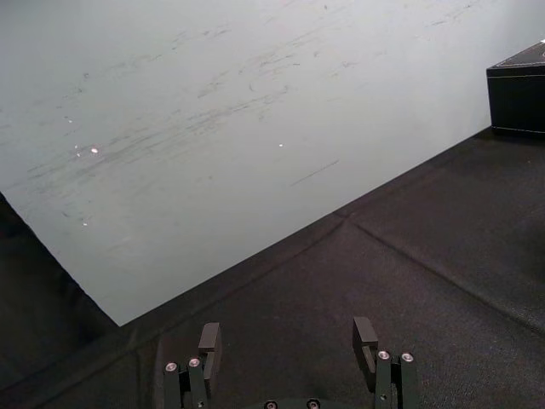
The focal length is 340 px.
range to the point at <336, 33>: 63.7 cm
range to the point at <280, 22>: 62.0 cm
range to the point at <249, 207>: 68.5 cm
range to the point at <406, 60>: 67.6 cm
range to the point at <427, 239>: 40.9 cm
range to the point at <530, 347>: 24.1 cm
